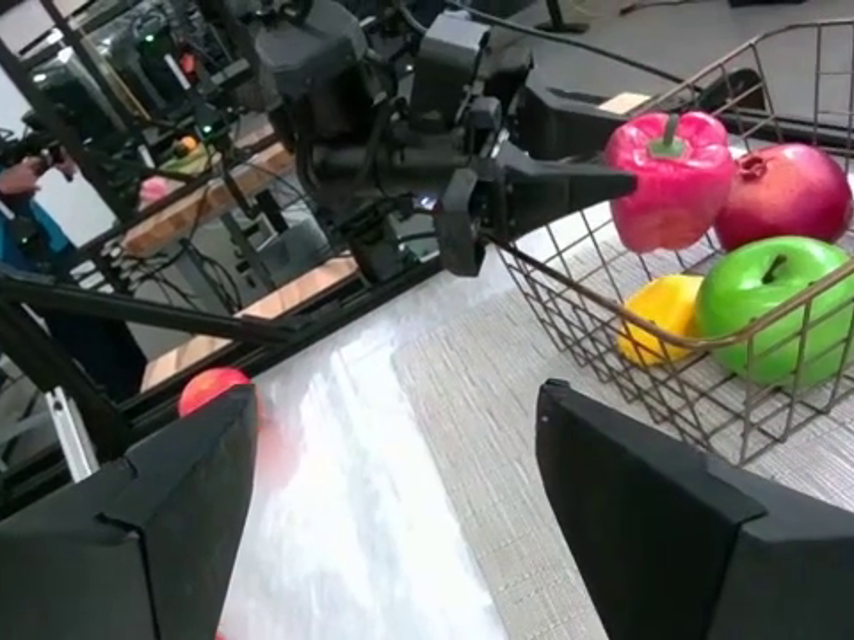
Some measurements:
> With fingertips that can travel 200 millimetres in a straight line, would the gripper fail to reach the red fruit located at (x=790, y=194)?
Yes.
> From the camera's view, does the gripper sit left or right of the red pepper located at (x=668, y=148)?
left
